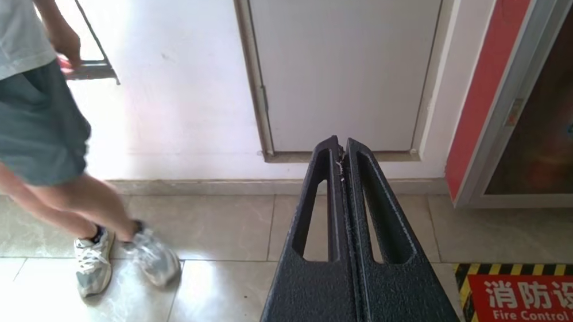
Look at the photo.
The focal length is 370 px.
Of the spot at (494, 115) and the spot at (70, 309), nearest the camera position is the spot at (494, 115).
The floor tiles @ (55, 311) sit 4.2 feet from the camera.
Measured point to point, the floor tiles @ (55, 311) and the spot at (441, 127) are 4.6 feet apart.
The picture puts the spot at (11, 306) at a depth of 4.2 feet.
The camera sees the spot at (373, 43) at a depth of 3.4 feet.
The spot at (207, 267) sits 4.3 feet from the camera.
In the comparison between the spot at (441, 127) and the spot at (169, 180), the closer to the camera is the spot at (441, 127).
